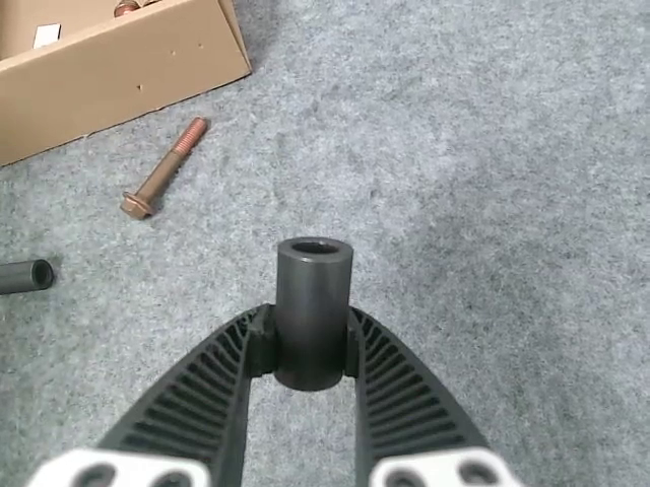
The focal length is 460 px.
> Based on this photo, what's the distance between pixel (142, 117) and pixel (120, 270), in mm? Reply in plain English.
107 mm or so.
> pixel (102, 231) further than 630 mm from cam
Nope.
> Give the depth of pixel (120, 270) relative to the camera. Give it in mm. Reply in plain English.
270 mm from the camera.
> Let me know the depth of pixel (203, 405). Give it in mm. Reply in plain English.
91 mm or so.
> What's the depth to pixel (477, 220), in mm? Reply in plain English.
About 252 mm from the camera.
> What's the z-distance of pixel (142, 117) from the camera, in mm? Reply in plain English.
308 mm, roughly.
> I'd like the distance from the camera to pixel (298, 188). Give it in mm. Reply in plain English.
Looks like 273 mm.
